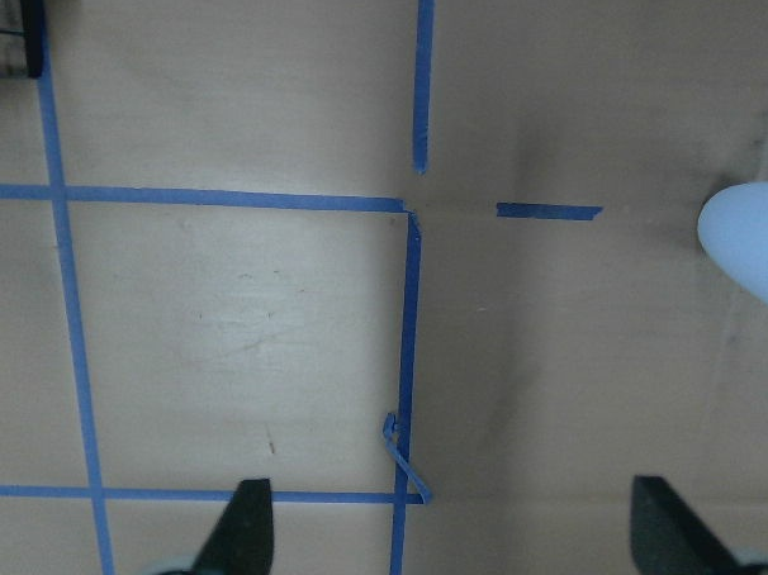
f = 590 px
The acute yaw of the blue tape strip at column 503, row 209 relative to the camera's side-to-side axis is 0 deg.
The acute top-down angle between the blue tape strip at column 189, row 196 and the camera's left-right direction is 2 deg.
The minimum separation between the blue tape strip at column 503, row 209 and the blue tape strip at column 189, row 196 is 2.5 inches.
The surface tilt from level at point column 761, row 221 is 84 deg.
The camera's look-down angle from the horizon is 71 deg.
